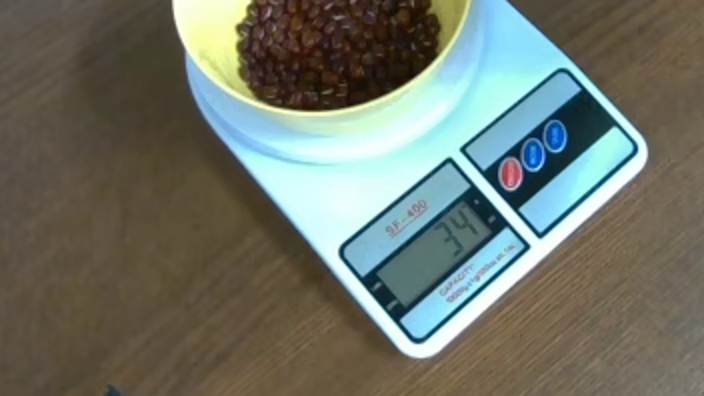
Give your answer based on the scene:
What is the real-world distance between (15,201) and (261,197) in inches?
4.82

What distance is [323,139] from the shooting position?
28.5cm

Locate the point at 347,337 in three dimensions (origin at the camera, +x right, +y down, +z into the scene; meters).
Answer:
(-0.001, 0.064, 0.299)

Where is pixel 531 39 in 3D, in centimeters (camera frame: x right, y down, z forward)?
(8.9, -7.9, 31.5)

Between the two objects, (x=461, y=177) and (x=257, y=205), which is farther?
(x=257, y=205)

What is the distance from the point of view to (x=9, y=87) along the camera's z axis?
372mm

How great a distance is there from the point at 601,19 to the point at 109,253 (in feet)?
0.92

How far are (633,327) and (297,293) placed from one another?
157mm

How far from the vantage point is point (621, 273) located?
291 millimetres

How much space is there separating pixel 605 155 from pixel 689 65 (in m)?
0.08

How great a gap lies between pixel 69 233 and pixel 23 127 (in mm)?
67

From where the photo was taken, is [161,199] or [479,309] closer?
[479,309]

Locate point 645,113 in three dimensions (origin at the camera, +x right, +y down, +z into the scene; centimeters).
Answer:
(15.0, -4.4, 31.7)

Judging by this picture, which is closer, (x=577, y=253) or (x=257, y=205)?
(x=577, y=253)

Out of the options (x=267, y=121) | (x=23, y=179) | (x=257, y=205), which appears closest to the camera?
(x=267, y=121)

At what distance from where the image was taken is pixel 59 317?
32.2 centimetres

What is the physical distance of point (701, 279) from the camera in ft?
0.93

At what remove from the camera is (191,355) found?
30.6 centimetres

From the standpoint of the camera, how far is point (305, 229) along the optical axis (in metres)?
0.30

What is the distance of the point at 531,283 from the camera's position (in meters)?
0.30

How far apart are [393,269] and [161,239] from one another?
117 mm

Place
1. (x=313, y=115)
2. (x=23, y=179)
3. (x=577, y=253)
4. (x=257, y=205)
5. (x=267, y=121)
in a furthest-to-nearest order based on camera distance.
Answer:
(x=23, y=179), (x=257, y=205), (x=577, y=253), (x=267, y=121), (x=313, y=115)

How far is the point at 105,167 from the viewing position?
347 mm
